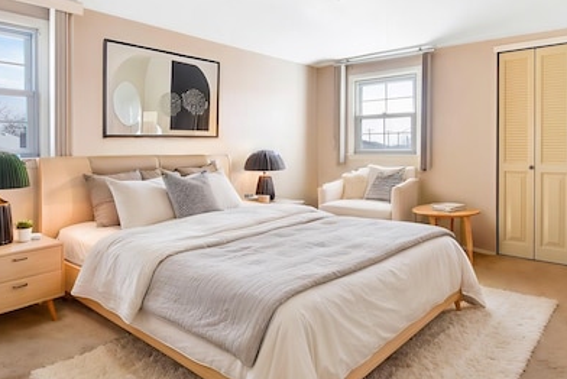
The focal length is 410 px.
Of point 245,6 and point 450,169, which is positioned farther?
point 450,169

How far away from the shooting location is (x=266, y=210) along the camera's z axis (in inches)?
132

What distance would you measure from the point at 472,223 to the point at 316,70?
289cm

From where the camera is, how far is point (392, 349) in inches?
86.8

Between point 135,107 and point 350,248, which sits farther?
point 135,107

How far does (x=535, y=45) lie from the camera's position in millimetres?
4093

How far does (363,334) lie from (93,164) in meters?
2.57

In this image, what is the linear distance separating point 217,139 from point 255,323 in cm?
309

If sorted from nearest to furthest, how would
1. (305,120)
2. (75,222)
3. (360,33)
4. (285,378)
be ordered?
(285,378) < (75,222) < (360,33) < (305,120)

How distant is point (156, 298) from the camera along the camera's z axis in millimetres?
2125

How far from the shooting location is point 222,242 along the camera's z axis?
2460mm

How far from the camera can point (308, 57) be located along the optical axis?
17.1 ft

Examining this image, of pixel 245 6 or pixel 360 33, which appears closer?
pixel 245 6

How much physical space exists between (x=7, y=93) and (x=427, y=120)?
4193 mm

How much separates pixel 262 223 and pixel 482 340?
154cm

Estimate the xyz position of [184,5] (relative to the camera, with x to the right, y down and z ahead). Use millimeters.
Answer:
(-859, -1597, 3335)

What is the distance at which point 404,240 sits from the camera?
2.58 metres

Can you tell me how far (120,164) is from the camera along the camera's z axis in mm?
3519

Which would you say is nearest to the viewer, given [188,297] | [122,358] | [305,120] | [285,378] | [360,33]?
[285,378]

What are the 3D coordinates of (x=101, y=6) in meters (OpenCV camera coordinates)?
(-1.56, -1.57, 3.28)

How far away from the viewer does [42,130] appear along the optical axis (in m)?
3.23

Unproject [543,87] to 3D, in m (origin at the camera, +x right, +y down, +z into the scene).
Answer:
(2.63, -1.05, 4.13)

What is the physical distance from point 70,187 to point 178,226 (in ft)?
3.48
